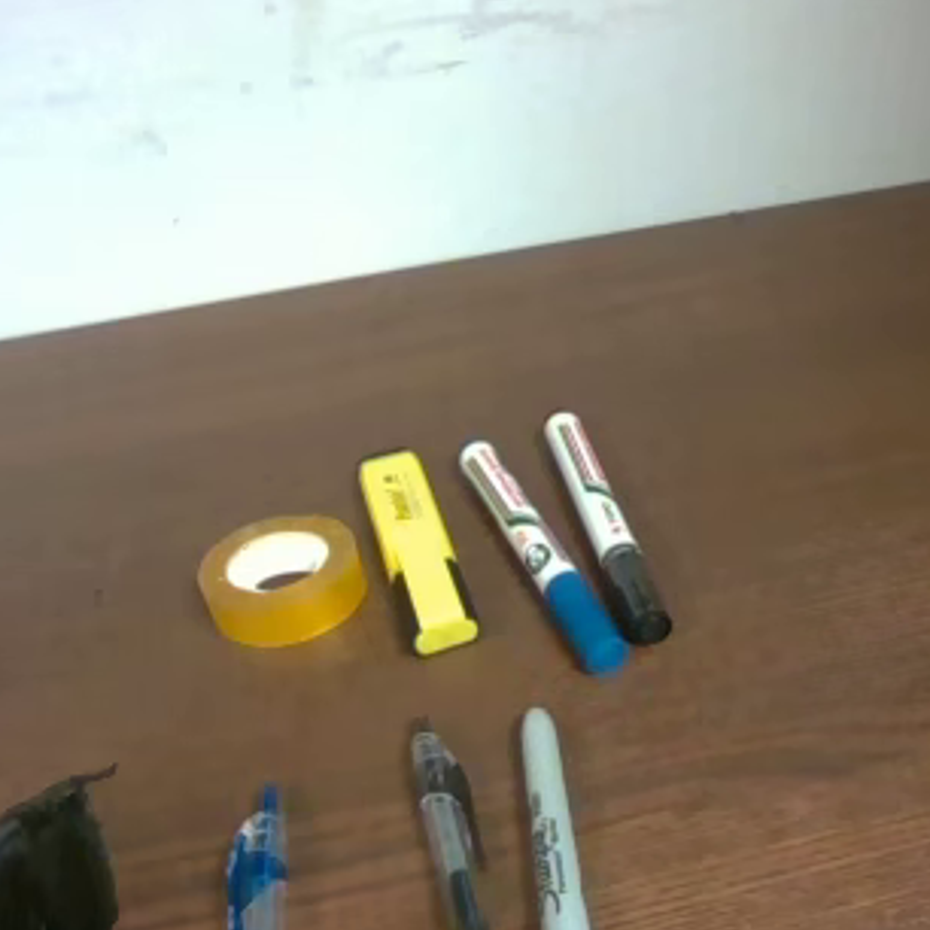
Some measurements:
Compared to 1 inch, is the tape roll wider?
Yes
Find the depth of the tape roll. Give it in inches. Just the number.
14.3
